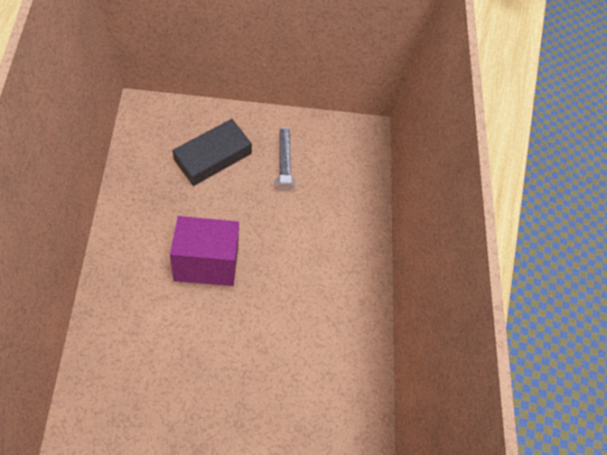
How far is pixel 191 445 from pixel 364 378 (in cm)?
15.6

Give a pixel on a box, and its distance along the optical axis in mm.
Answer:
(212, 152), 558 mm

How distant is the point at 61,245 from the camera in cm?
46.0

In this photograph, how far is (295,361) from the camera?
504 mm

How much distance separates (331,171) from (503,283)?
0.205 meters

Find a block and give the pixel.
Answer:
(204, 251)

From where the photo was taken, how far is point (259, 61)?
55.4 cm

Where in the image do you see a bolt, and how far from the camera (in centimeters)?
(284, 162), 56.9 centimeters

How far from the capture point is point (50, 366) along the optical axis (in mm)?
458

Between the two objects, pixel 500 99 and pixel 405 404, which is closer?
pixel 405 404

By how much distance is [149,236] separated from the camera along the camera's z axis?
538 mm

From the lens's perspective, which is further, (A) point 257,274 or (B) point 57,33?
(A) point 257,274

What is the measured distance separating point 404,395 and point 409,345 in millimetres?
42

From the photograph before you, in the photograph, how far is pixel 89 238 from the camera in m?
0.531

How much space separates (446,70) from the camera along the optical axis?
0.435 m

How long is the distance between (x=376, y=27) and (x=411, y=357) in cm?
28.7

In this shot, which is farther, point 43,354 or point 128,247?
point 128,247

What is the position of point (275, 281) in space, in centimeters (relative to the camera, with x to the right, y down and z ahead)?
(-2.7, 5.0, 53.2)

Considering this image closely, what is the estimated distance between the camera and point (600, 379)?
1378mm

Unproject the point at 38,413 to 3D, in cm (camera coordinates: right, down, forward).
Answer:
(-20.5, 14.4, 44.2)
